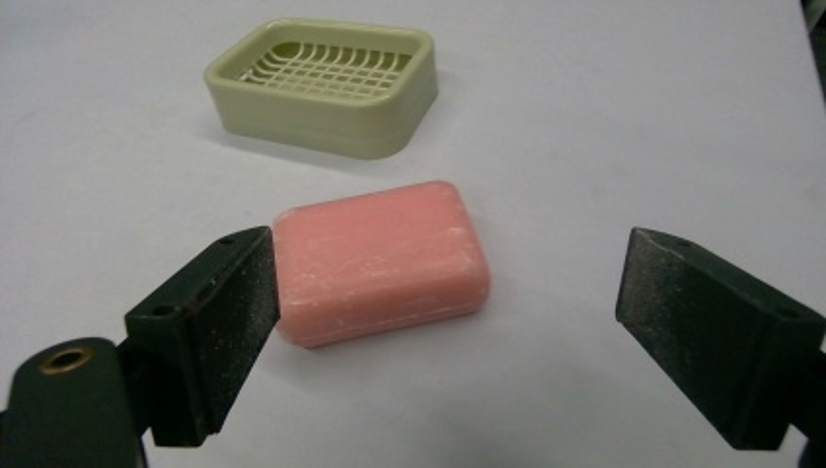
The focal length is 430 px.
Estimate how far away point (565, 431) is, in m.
0.135
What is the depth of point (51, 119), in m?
0.283
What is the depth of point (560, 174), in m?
0.210
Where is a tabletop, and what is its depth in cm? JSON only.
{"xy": [604, 125], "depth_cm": 23.1}
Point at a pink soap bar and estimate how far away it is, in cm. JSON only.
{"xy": [382, 262], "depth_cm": 14.8}
